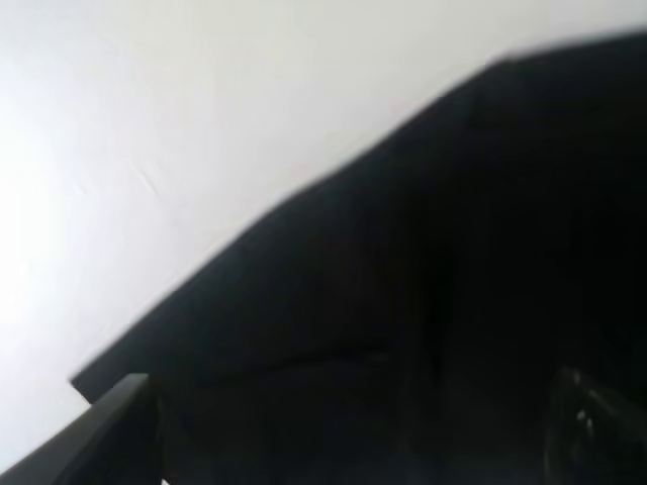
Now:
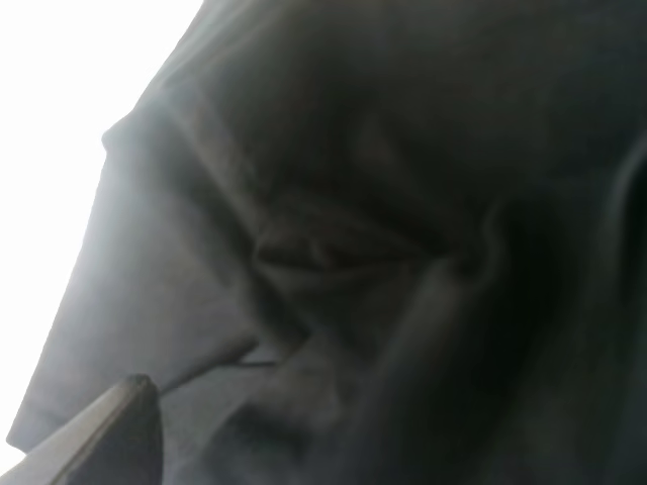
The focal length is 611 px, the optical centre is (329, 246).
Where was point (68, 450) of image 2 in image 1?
on the gripper
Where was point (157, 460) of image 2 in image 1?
on the gripper
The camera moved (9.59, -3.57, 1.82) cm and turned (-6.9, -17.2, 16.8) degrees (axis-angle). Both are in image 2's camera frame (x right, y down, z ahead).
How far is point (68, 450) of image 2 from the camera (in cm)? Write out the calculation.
In image 1: it moves with the camera, so can't triangulate
Estimated depth: about 9.2 cm
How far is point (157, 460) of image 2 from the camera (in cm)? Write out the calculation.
In image 1: it moves with the camera, so can't triangulate
Estimated depth: about 12.0 cm
